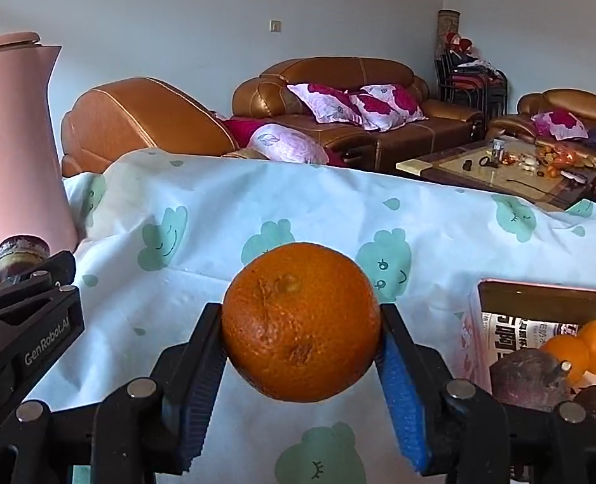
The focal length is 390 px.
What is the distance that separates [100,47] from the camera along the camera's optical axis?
6.150ft

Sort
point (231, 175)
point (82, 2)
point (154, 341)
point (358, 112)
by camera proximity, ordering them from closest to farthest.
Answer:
1. point (154, 341)
2. point (231, 175)
3. point (82, 2)
4. point (358, 112)

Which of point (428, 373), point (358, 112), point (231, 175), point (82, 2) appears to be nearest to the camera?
point (428, 373)

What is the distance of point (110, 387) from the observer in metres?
0.202

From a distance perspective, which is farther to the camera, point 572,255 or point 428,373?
point 572,255

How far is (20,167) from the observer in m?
0.267

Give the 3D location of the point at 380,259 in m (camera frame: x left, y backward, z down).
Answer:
(-0.064, -0.299, 0.014)

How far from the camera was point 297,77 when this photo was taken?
2.608 m

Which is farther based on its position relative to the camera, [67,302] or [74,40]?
[74,40]

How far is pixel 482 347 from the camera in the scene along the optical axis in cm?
17.5

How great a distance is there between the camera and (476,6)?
3597mm

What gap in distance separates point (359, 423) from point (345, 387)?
107mm

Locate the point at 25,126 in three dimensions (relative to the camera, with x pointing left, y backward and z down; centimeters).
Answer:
(23.2, -26.1, -9.4)

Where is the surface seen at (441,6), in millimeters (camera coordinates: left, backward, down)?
(-1747, -3857, -2807)

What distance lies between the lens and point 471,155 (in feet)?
6.135

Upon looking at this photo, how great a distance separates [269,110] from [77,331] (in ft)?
8.013

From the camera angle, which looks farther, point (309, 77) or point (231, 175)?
point (309, 77)

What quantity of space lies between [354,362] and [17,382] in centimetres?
9.9

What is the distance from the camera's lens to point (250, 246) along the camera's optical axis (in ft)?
1.068

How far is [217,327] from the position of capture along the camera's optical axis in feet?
0.343

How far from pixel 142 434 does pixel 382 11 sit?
4.018m

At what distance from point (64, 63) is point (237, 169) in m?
2.124

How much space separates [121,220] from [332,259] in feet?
0.951
